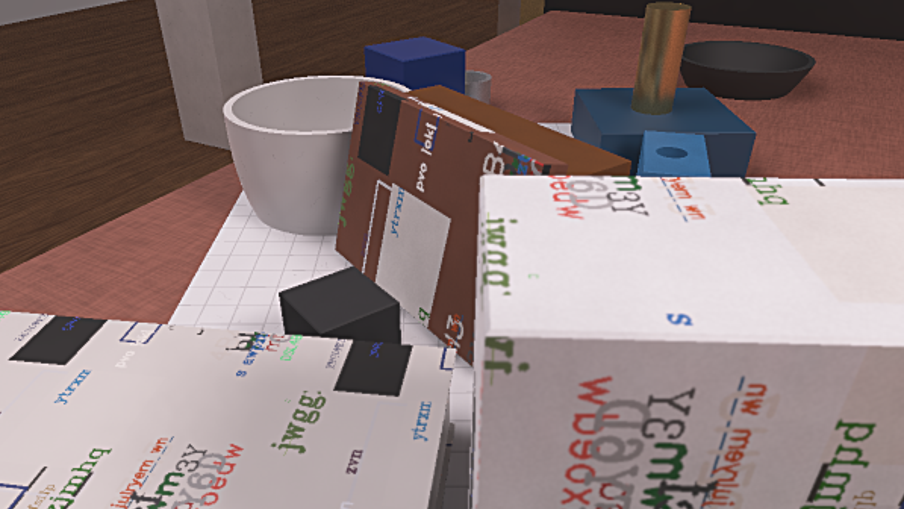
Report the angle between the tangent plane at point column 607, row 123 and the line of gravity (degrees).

89°.

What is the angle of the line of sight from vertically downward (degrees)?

61°.

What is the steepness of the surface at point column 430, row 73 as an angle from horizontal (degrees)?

90°.

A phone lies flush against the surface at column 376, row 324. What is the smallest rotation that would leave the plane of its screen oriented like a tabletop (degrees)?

90°.

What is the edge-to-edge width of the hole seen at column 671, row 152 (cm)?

1.7 cm.

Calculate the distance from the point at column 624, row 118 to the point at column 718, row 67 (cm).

27.4 cm.

